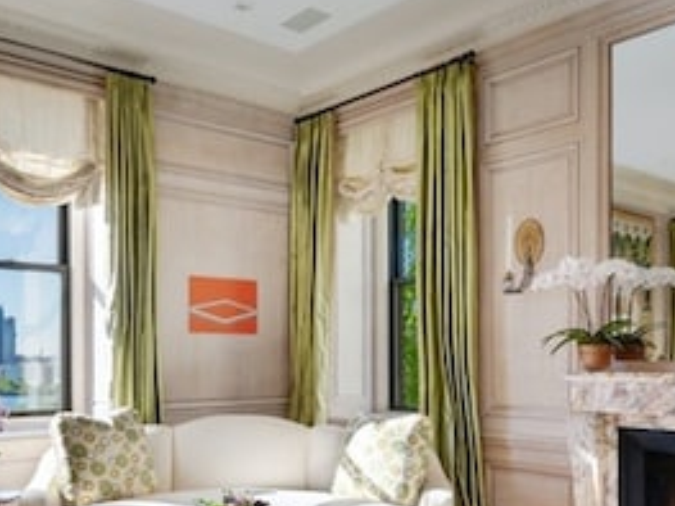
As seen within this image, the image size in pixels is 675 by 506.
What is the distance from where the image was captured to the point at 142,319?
4.81m

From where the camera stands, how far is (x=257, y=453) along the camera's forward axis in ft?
15.0

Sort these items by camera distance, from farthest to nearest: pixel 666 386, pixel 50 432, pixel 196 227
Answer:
1. pixel 196 227
2. pixel 50 432
3. pixel 666 386

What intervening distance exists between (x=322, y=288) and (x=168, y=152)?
1.39 m

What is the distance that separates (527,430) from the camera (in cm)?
427

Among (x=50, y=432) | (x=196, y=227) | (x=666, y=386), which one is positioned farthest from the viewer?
(x=196, y=227)

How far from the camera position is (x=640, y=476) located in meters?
3.75

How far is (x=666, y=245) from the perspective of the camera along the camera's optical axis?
387cm

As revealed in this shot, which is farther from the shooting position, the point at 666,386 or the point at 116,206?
the point at 116,206

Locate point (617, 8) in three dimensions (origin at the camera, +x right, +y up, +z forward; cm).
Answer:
(134, 116, 417)

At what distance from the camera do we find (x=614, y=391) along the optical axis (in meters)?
3.76

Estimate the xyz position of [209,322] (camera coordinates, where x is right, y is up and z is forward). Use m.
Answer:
(-0.89, -0.49, 5.34)

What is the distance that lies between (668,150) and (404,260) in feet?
7.29

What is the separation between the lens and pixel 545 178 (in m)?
4.40

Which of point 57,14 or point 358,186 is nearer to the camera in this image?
point 57,14

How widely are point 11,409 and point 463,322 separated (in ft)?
9.03

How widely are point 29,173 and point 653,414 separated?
356 cm

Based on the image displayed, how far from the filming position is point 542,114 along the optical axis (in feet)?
14.6

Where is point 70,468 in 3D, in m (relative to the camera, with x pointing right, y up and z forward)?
(-1.38, -1.11, 3.83)

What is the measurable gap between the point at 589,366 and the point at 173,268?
106 inches

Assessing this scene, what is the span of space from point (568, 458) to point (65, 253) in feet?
10.7

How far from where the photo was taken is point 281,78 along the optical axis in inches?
224

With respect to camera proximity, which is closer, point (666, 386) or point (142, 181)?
point (666, 386)
